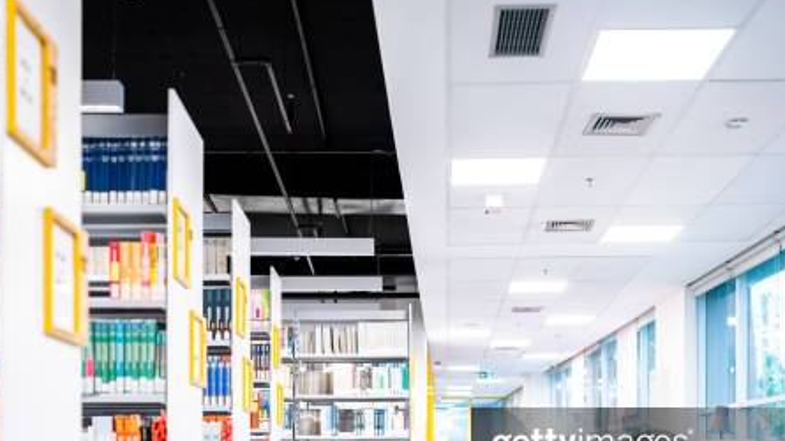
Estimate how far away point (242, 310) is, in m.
7.535
